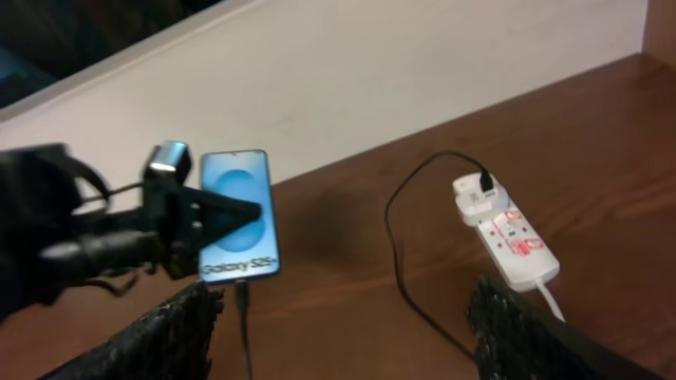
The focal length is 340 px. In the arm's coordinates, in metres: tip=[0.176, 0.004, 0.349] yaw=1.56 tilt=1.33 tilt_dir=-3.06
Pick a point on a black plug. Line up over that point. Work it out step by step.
Black plug: pixel (486, 182)
Where the gripper would land: below the image
Offset right in the image ≈ 0.117 m
Offset up in the image ≈ 0.328 m
Image right, in the arm's axes = (cos(yaw), sin(yaw)) = (cos(1.56), sin(1.56)) = (0.011, 1.000)
Image up, in the arm's axes = (-sin(yaw), cos(yaw)) = (-1.000, 0.011)
Move = offset right × image right + offset up × image up = 0.117 × (0.011, 1.000) + 0.328 × (-1.000, 0.011) = (-0.327, 0.121) m
Target = tip + move = (0.176, 0.004) + (-0.327, 0.121) = (-0.151, 0.125) m
Distance to move = √((-0.327)² + 0.121²) = 0.349 m
Lined up before the move (within 0.02 m)? 0.349 ≥ 0.02, so no
